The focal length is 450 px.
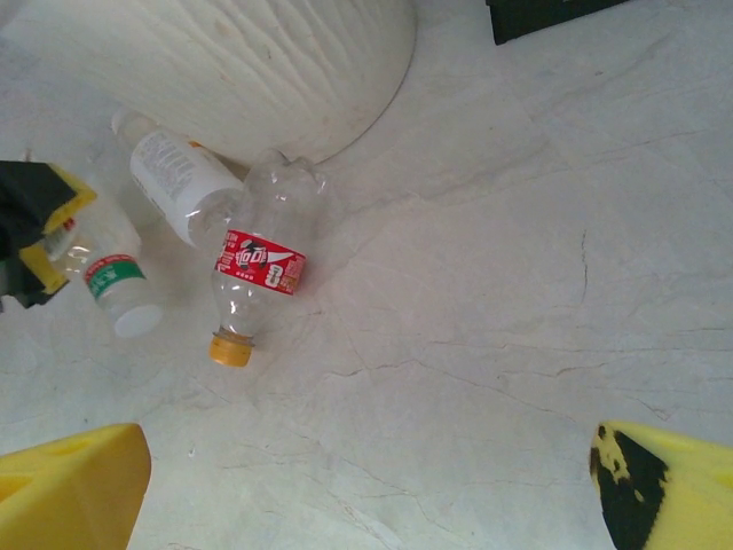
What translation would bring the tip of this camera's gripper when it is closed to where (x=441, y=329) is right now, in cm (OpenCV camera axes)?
(5.3, 0.1, 21.1)

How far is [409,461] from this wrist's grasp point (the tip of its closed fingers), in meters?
0.221

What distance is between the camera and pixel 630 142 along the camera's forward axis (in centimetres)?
27.9

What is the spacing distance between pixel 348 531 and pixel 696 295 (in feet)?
0.847

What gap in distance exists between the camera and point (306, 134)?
13.16 inches

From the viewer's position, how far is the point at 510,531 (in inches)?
10.28

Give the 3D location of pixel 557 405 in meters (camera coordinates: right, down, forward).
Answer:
(0.116, 0.076, 0.265)

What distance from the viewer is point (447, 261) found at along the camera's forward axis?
12.29 inches

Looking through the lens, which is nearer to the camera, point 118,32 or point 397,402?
point 118,32

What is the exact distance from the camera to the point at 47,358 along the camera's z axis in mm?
470

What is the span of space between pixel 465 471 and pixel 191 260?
11.49 inches

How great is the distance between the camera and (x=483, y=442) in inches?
10.92

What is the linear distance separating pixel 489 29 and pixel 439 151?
103mm

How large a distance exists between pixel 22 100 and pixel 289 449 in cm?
61.9

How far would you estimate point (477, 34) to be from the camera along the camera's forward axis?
34.1cm

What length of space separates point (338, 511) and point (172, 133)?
1.042 ft

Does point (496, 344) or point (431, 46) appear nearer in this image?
point (496, 344)

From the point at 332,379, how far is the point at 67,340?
31.5 cm

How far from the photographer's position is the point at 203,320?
1.289ft

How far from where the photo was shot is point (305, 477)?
1.055ft

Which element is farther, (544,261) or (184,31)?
(544,261)

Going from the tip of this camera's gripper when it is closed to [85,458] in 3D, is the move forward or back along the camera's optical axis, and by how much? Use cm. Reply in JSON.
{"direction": "back", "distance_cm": 1.8}

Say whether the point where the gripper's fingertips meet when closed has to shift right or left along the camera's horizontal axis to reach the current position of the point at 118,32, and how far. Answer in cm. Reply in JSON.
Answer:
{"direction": "left", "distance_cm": 12.0}

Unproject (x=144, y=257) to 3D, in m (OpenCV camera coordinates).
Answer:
(-0.213, -0.019, 0.441)

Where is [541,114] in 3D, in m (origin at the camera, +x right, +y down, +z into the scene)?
(0.124, -0.112, 0.307)

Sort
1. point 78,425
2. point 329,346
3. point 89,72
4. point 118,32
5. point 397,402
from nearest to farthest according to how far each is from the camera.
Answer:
point 118,32, point 89,72, point 397,402, point 329,346, point 78,425

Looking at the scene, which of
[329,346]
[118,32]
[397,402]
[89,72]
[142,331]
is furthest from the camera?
[142,331]
